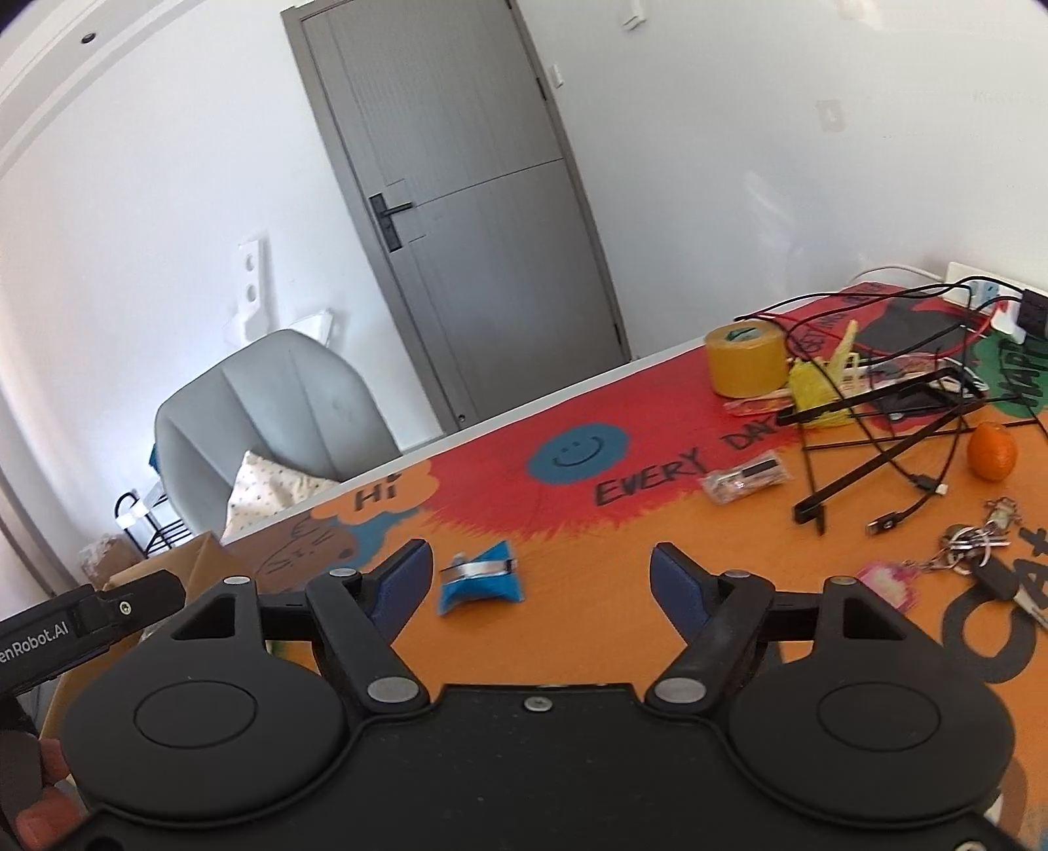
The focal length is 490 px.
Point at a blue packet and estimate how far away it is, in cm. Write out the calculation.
Position in the image: (489, 577)
Edge pixels: (441, 583), (515, 570)
Apparent size = √((515 − 441)² + (583 − 570)²) = 75 px
True size ≈ 5.2 cm
Depth = focal length × true size ÷ apparent size = 490 × 5.2 ÷ 75 = 34.0 cm
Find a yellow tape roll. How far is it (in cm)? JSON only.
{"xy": [747, 353], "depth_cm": 40.8}
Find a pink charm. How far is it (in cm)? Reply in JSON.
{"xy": [889, 580], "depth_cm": 21.7}
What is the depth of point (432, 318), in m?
1.855
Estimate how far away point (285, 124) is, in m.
1.388
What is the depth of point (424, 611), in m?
0.329
